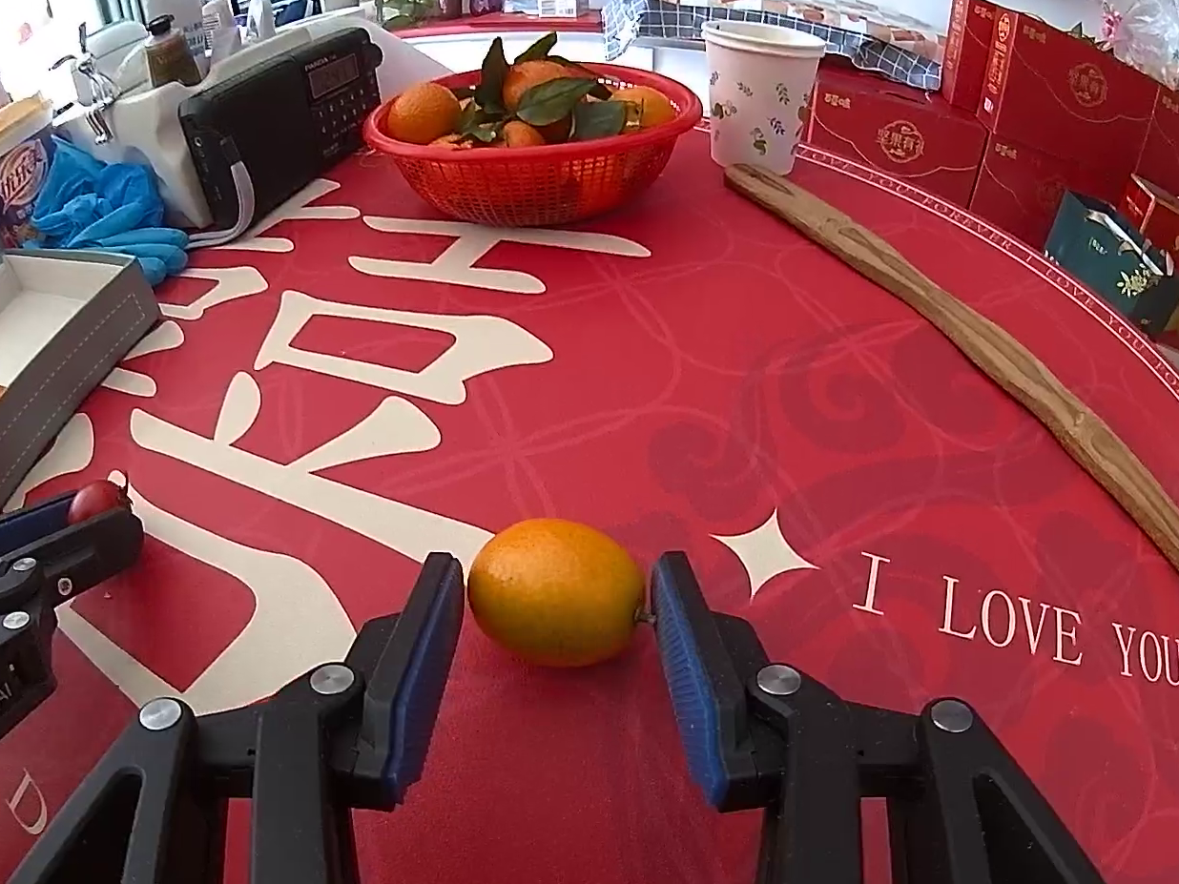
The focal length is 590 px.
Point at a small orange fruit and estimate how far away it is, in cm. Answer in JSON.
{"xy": [552, 588], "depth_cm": 10.5}
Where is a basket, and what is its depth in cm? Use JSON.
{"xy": [527, 188], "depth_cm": 23.1}
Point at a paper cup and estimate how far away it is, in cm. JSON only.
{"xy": [765, 68], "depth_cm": 25.3}
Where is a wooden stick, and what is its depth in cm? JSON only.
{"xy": [865, 253], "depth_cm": 23.1}
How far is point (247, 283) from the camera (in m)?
0.253
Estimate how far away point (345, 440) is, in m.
0.181
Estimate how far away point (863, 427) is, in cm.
17.3
